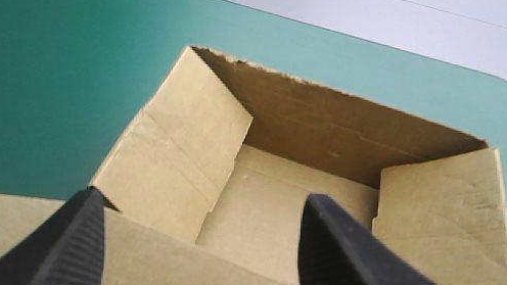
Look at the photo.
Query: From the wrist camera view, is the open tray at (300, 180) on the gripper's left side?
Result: nope
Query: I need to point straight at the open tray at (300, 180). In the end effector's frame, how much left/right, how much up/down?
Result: It's 10.1 centimetres right and 18.8 centimetres down in the gripper's frame.
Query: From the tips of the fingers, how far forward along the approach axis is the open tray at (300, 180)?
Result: Around 34.4 centimetres forward.
